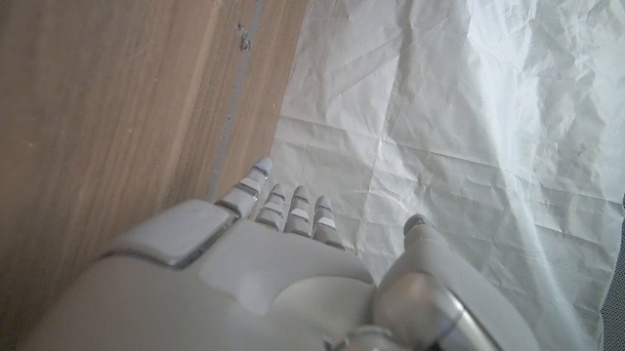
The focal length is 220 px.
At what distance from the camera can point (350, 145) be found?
505 mm

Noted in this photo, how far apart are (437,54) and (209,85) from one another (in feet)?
1.61

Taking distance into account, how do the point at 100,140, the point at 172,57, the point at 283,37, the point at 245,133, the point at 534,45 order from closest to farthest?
the point at 100,140 → the point at 172,57 → the point at 245,133 → the point at 283,37 → the point at 534,45

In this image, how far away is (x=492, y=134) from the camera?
1.547 feet

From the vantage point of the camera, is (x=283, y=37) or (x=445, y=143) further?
(x=445, y=143)

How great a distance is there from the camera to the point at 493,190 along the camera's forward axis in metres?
0.48

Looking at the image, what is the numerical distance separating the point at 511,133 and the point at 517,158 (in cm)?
5.6

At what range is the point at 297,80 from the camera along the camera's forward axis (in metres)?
0.52

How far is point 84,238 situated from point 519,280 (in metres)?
0.73

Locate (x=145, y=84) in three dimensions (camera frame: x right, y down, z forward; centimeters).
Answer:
(-10.3, -5.5, 13.1)

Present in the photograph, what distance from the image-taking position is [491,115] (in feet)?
1.55

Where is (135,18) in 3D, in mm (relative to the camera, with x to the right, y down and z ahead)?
(-96, -81, 115)

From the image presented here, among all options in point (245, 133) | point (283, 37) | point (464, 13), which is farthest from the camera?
point (464, 13)

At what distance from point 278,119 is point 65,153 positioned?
1.439ft

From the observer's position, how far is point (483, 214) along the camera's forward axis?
0.49 m

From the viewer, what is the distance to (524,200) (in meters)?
0.50

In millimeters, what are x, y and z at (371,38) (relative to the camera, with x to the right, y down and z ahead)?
(127, -309, 500)

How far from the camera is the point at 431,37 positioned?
47.7 cm

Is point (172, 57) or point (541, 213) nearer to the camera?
point (172, 57)

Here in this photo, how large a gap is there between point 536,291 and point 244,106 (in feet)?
2.36

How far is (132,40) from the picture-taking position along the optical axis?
4.57 inches

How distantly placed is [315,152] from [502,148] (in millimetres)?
411

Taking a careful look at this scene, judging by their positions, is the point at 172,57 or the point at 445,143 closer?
the point at 172,57
